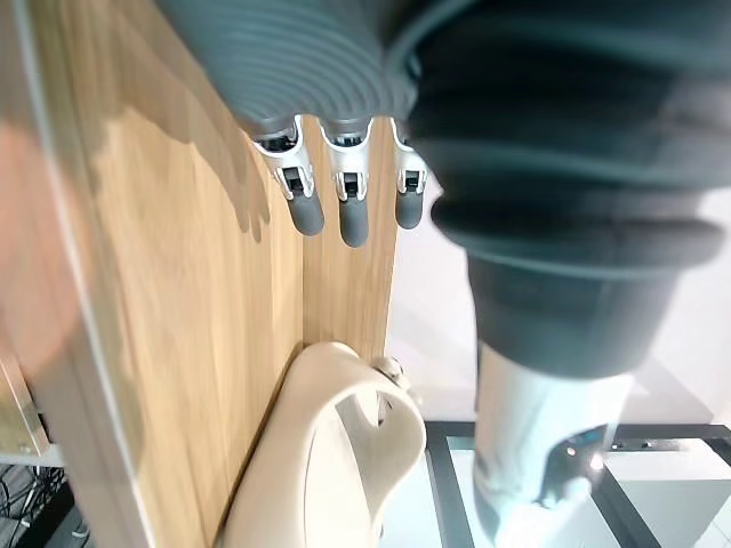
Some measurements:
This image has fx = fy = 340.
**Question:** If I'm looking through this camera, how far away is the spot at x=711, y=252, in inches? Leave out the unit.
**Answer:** 2.1

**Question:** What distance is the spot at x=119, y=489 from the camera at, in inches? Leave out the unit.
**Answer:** 3.0

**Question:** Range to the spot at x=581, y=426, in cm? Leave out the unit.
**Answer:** 7.1

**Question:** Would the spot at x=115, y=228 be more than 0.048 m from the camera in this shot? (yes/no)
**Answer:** Yes.

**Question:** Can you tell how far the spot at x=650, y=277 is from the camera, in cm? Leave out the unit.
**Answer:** 5.4

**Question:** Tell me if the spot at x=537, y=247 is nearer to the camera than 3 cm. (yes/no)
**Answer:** No.

